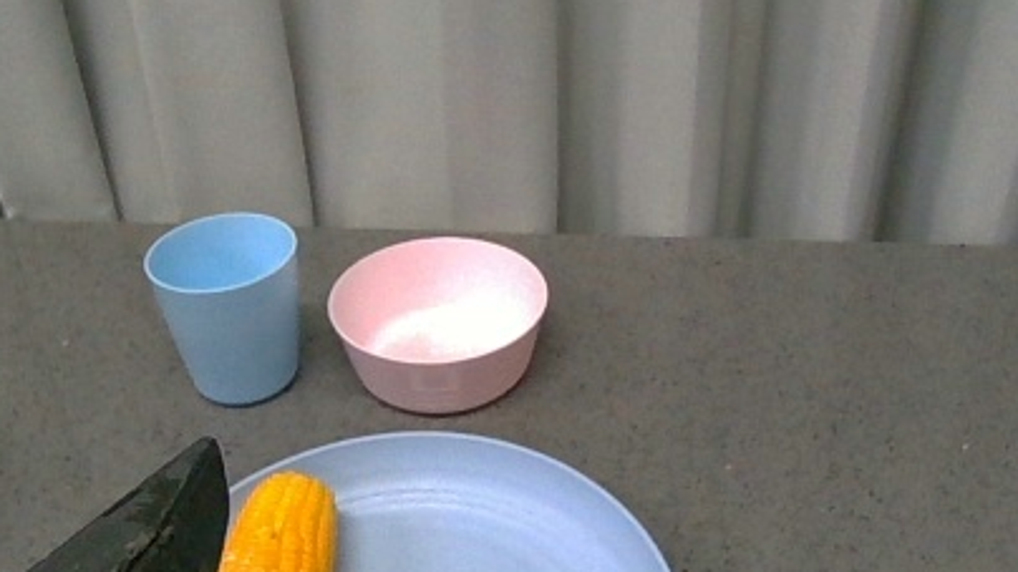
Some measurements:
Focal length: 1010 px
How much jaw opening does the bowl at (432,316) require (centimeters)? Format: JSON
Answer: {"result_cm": 11.2}
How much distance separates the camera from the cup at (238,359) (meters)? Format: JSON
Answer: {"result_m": 0.517}
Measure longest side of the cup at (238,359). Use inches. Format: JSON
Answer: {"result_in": 4.0}
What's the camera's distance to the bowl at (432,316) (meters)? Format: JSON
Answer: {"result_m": 0.595}
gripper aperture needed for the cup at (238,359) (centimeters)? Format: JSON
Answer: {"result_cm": 6.5}
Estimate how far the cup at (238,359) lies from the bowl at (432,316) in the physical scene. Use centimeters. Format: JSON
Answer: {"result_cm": 12.2}
